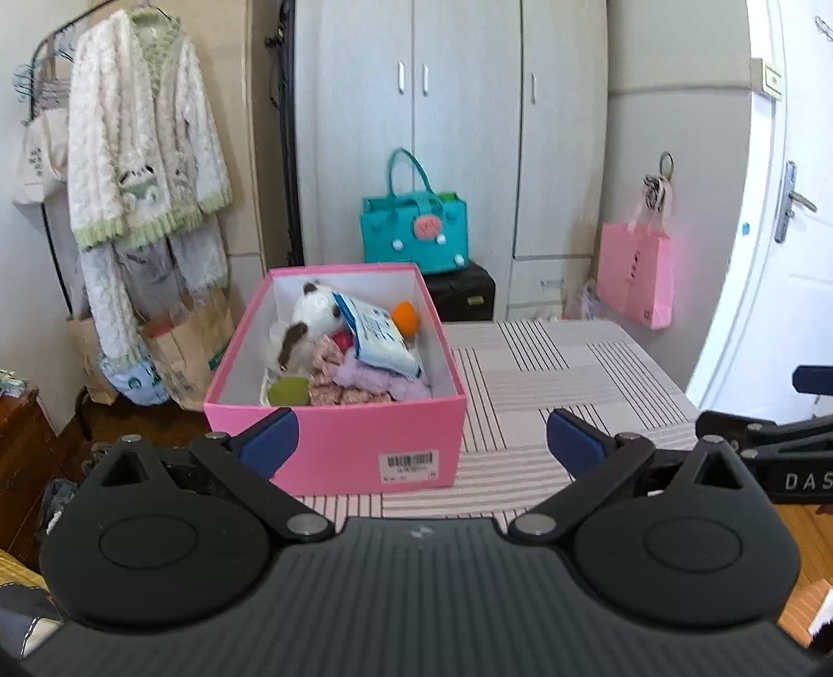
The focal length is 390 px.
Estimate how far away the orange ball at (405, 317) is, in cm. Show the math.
Physical size ≈ 4.3 cm
Endpoints: (397, 305), (416, 333)
Size in the image = √((416 - 397)² + (333 - 305)²) = 34 px
Distance from the camera = focal length · physical size / size in the image = 390 · 4.3 / 34 = 49.3 cm
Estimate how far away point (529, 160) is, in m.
1.165
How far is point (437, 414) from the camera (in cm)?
28.2
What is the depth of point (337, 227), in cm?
116.3
